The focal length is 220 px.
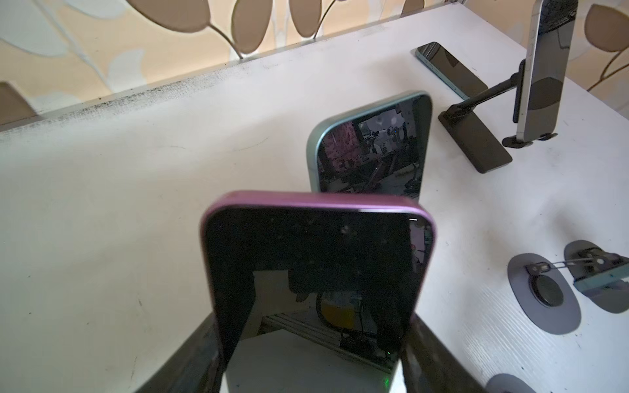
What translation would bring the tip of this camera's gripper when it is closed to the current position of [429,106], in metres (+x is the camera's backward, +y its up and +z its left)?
(-0.010, 0.090, -0.056)

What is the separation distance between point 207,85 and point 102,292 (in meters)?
0.262

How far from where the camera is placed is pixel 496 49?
20.10 inches

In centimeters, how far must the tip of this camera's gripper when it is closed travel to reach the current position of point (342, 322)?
1.7

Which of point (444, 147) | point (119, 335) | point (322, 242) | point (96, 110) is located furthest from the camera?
point (444, 147)

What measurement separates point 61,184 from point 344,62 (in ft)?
1.366

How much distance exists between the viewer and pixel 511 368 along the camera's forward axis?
0.708 ft

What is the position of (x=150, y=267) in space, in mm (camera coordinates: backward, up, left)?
(-205, -64, 152)

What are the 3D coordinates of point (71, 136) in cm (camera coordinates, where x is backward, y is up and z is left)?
(-25.1, 6.3, 27.8)

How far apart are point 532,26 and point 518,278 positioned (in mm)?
266

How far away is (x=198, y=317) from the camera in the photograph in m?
0.193

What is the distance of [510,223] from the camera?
0.967ft

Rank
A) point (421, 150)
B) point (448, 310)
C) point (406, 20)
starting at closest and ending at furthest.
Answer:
1. point (421, 150)
2. point (448, 310)
3. point (406, 20)

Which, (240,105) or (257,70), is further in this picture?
(257,70)

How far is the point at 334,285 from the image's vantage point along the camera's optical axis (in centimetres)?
7.7

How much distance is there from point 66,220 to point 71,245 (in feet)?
0.088

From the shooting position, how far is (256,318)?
81mm

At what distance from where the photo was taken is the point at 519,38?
58.5cm

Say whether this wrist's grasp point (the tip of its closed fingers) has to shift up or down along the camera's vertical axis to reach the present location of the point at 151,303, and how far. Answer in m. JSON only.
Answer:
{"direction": "down", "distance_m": 0.039}

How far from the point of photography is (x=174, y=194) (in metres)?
0.239

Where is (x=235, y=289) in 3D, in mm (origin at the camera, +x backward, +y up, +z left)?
(-75, -30, 27)

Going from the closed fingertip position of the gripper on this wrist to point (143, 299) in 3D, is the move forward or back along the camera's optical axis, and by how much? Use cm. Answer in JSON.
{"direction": "forward", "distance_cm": 9.8}

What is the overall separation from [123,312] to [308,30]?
483 mm

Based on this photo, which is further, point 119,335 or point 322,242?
point 119,335

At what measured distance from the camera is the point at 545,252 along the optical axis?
11.15 inches

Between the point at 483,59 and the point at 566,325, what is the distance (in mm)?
487

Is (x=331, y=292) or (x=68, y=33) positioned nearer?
(x=331, y=292)
